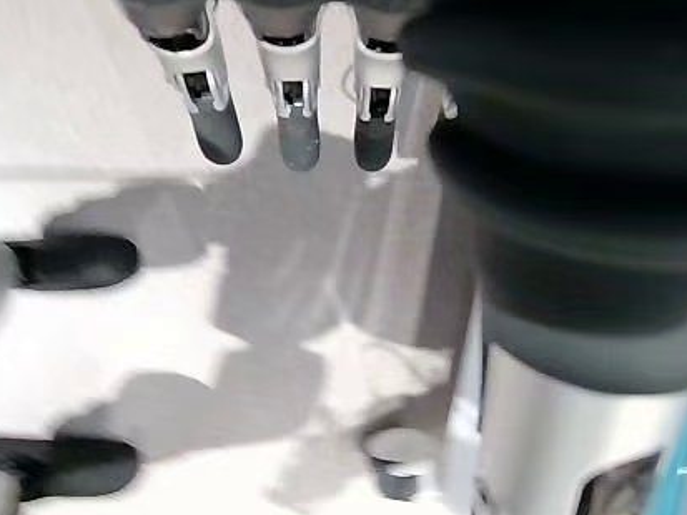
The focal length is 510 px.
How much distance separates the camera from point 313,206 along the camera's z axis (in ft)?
2.159

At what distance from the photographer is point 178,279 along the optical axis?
614 millimetres

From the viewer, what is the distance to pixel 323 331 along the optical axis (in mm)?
667

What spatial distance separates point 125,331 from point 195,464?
190 mm

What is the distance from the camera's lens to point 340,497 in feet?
2.253

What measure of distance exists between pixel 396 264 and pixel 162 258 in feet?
0.985

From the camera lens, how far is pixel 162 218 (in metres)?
0.609

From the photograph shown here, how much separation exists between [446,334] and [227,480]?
0.356 m

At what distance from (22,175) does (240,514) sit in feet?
1.587

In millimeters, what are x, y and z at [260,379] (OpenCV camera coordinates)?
(-109, 159, 646)

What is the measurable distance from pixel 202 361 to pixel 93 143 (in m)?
0.280

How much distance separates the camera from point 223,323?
0.631m

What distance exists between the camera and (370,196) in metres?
0.674

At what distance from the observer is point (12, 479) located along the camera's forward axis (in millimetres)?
503

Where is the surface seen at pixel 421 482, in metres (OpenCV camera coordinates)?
(0.096, 0.276, 0.607)

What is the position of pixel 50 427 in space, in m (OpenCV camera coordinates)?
(-0.338, 0.197, 0.567)

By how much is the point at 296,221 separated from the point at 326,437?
29.5 cm

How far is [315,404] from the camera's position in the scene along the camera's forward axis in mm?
669
